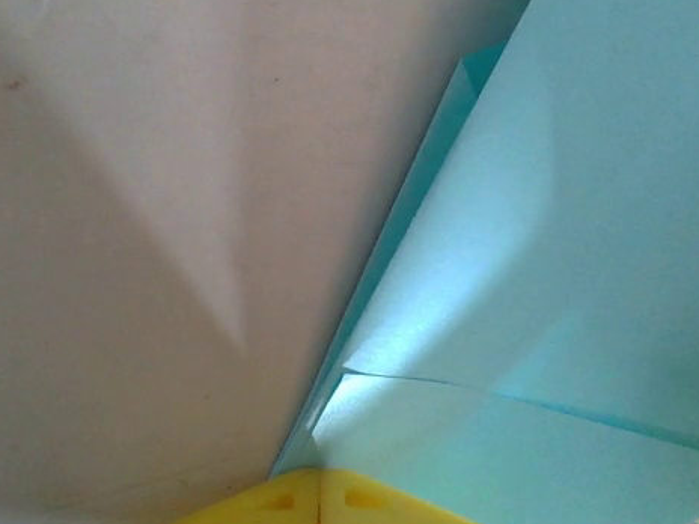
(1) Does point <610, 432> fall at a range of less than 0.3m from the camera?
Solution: Yes
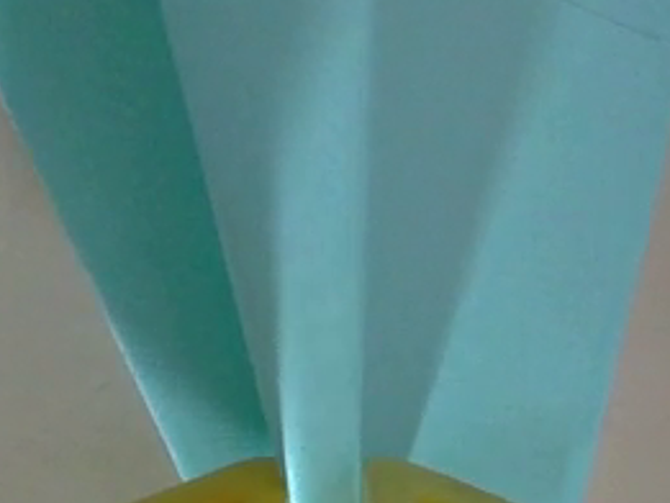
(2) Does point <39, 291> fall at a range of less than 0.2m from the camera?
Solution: Yes
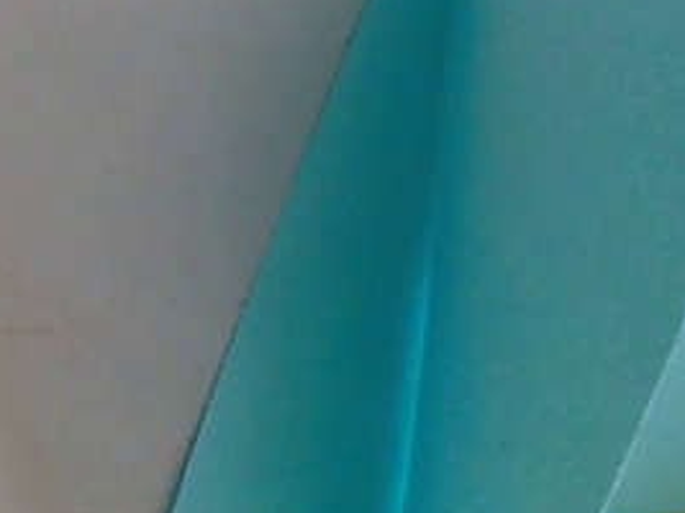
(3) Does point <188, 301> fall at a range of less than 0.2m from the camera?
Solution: Yes
